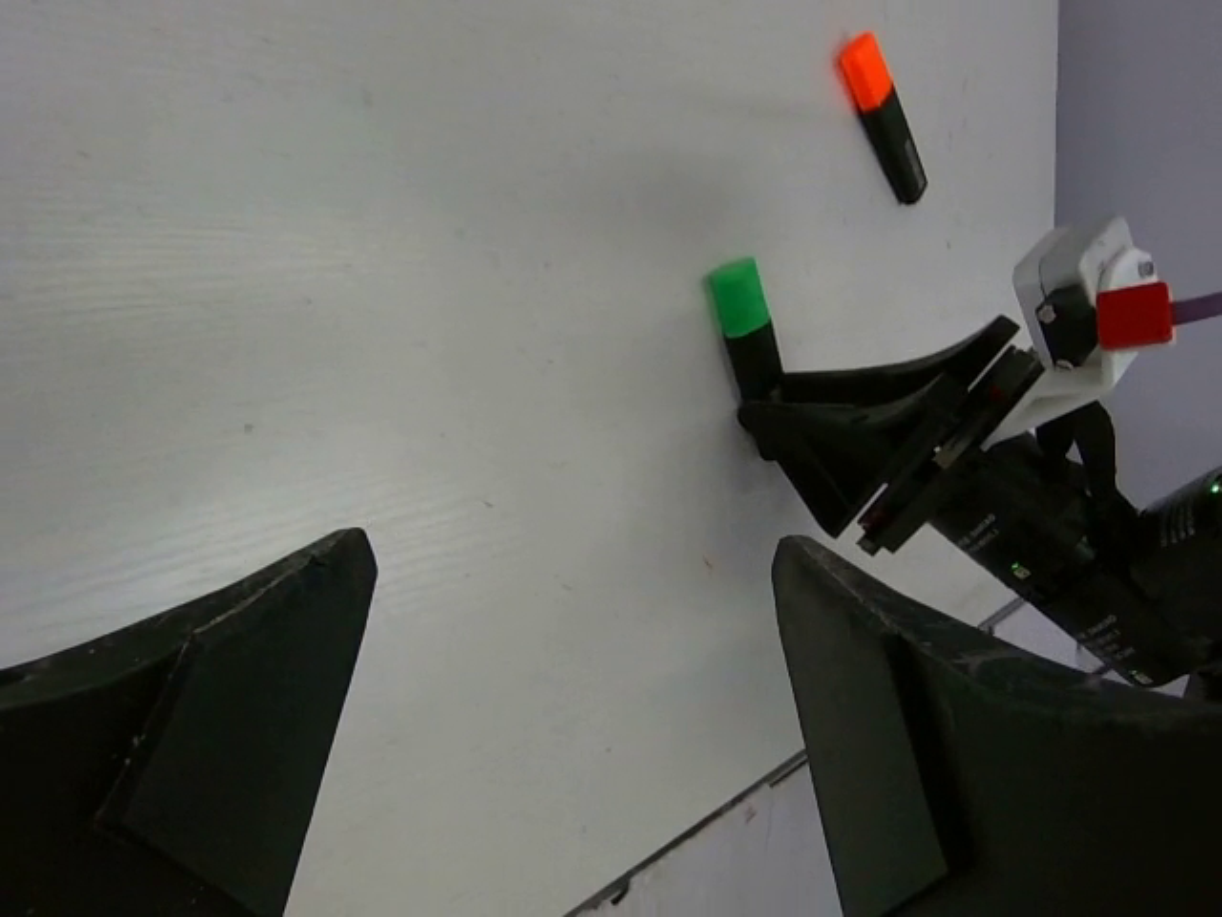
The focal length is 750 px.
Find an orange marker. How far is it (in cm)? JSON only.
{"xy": [863, 65], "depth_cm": 41.2}
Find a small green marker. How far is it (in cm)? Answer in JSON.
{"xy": [736, 287], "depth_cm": 35.9}
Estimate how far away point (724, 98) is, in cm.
36.2
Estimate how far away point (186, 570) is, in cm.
23.0
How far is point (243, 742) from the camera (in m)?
0.10
